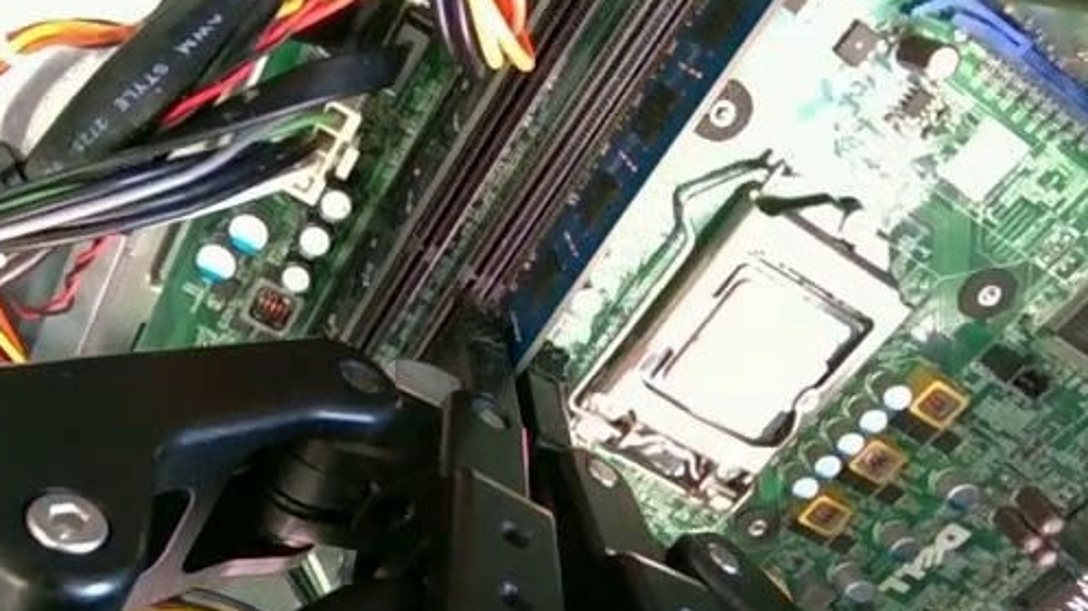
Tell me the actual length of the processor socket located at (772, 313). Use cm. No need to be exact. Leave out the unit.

7

